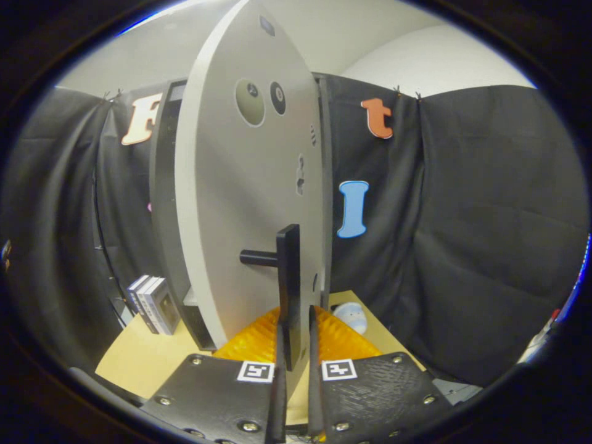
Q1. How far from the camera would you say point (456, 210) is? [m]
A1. around 0.700 meters

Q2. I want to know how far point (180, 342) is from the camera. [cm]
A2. around 54.4 centimeters

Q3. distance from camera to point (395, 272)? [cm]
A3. around 101.0 centimeters

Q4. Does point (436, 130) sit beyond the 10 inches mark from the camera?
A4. yes

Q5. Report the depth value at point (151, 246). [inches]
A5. around 29.7 inches

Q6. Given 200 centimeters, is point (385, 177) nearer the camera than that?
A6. yes

